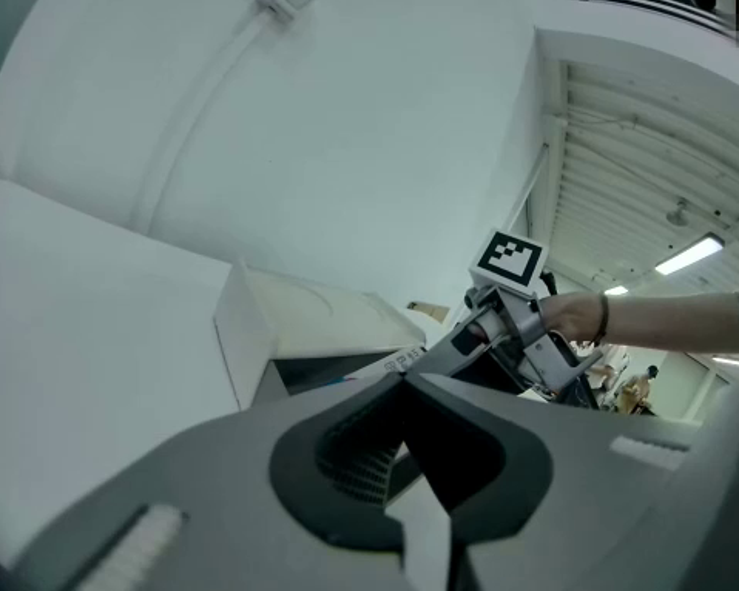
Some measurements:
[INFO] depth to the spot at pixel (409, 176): 71.0 centimeters
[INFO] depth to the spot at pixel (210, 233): 43.2 centimeters
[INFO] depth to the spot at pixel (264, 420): 6.9 centimeters
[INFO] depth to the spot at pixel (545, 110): 111.6 centimeters
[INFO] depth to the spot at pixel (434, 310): 148.8 centimeters
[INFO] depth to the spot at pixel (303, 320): 23.7 centimeters
